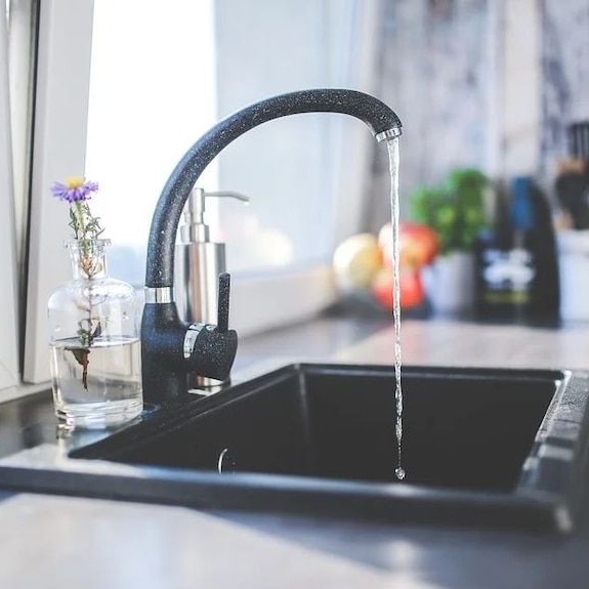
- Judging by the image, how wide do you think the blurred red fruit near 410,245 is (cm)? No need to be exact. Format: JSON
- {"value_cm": 9}
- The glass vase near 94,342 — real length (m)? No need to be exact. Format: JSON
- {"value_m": 0.16}
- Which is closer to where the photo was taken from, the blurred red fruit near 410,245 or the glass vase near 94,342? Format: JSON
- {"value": "glass vase"}
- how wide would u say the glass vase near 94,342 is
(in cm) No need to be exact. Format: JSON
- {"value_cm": 7}
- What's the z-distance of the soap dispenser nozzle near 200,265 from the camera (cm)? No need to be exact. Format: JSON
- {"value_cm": 140}
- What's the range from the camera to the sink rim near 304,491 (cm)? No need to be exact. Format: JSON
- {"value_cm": 106}
